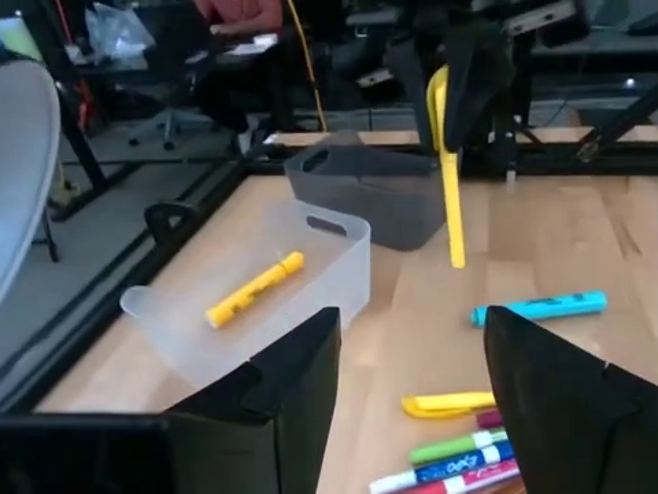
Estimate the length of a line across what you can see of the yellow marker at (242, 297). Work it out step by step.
Actual span ≈ 12.4 cm
Edge pixels: (208, 321), (303, 256)
Apparent span = sqrt((303 - 208)^2 + (321 - 256)^2) = 115 px
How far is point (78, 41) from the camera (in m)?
2.24
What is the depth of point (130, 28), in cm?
205.4
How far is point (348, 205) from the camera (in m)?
0.51
